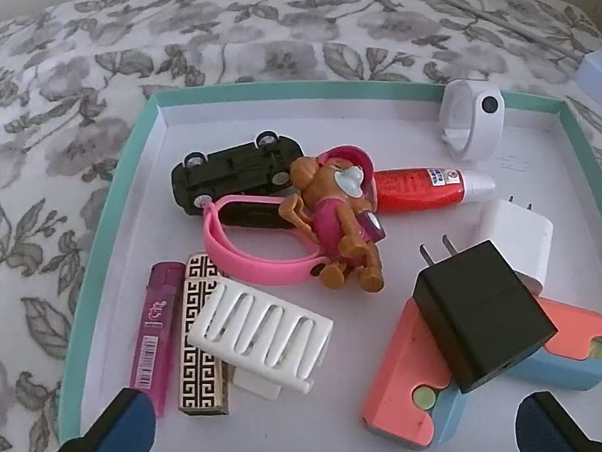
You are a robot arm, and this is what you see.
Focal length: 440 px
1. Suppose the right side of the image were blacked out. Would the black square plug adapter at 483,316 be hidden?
Yes
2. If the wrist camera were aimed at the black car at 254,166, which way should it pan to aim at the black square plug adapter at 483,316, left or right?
Right
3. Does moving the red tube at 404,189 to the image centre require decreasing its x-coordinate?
Yes
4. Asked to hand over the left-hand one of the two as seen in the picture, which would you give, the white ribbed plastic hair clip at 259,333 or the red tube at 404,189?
The white ribbed plastic hair clip
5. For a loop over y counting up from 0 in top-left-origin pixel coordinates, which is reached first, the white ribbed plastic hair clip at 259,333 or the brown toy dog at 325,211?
The brown toy dog
